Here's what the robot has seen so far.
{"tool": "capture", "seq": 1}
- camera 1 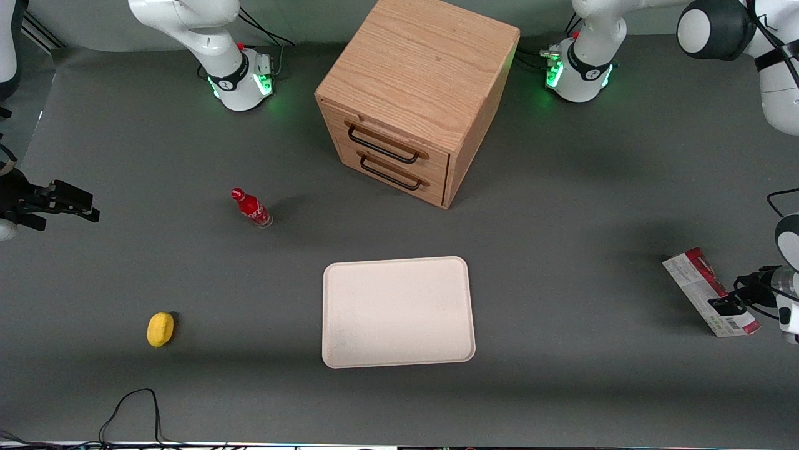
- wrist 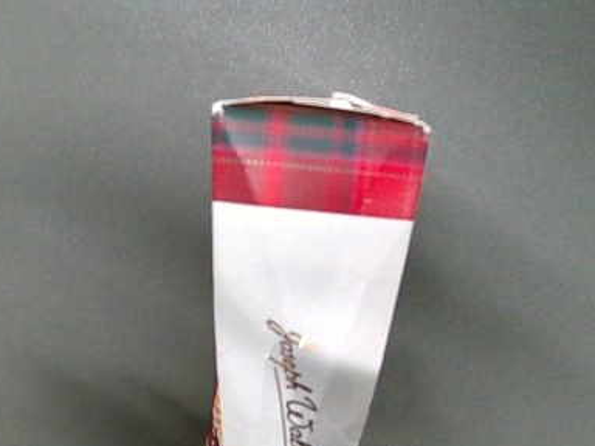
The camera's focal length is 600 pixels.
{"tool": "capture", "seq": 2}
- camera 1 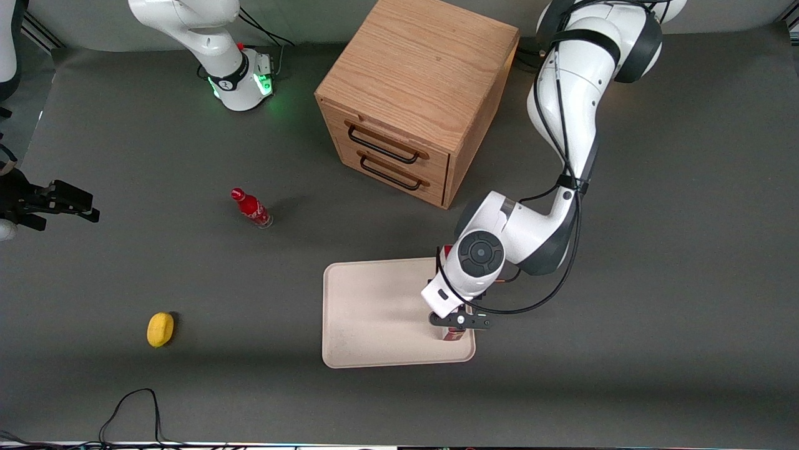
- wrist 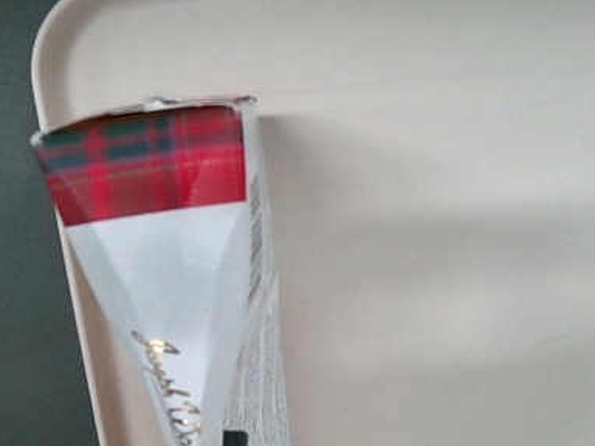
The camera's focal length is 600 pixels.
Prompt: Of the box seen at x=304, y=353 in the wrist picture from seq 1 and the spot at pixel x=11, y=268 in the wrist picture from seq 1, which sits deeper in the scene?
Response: the spot at pixel x=11, y=268 in the wrist picture from seq 1

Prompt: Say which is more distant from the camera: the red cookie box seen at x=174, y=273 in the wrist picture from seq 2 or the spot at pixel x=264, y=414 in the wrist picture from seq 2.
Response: the spot at pixel x=264, y=414 in the wrist picture from seq 2

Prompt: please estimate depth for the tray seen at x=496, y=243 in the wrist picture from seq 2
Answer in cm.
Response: 25.1 centimeters

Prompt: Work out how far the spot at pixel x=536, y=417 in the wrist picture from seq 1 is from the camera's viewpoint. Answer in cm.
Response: 23.2 centimeters

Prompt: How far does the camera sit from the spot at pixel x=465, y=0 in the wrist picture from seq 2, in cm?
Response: 24.3 centimeters

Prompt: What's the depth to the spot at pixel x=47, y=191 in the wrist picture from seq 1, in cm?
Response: 22.0 centimeters

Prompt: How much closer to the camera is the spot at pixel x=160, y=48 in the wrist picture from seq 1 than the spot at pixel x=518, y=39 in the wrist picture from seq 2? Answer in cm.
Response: 3.5 centimeters

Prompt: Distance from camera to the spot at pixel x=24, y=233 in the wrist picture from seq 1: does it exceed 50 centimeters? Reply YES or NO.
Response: NO

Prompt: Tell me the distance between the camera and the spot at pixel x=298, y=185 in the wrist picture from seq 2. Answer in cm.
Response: 24.0 centimeters

